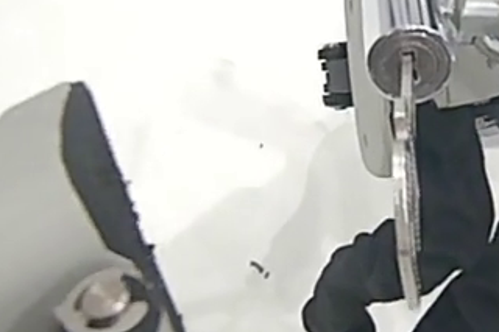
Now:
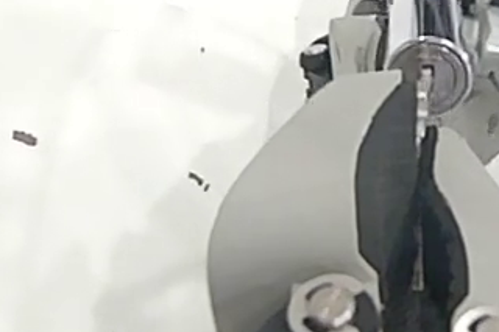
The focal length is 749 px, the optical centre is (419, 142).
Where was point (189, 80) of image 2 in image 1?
[245, 171]
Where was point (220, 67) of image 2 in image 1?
[274, 159]
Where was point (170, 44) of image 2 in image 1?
[227, 138]
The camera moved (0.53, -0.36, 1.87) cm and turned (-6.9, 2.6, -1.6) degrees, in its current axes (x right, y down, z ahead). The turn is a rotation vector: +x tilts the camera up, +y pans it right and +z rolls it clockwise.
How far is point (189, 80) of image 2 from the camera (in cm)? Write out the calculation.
Same point in image 1: (245, 171)
Lens distortion: small
With the camera's turn undone = (245, 171) rotated by (6.9, -2.6, 1.6) degrees = (209, 75)
Shift in x = 209 - 189 = 20 px
Pixels from centre = 209 - 419 = -210 px
Depth = (focal length * move right - pixels from centre * move ahead) / shift = (749 * 0.53 - (-210) * 1.87) / 20 = (396.97 - (-392.7)) / 20 = 789.67 / 20 = 39.5 cm
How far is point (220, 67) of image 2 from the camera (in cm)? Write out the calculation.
Same point in image 1: (274, 159)
Lens distortion: small
With the camera's turn undone = (274, 159) rotated by (6.9, -2.6, 1.6) degrees = (238, 64)
Shift in x = 238 - 220 = 18 px
Pixels from centre = 238 - 419 = -181 px
Depth = (focal length * move right - pixels from centre * move ahead) / shift = (749 * 0.53 - (-181) * 1.87) / 18 = (396.97 - (-338.47)) / 18 = 735.44 / 18 = 40.9 cm
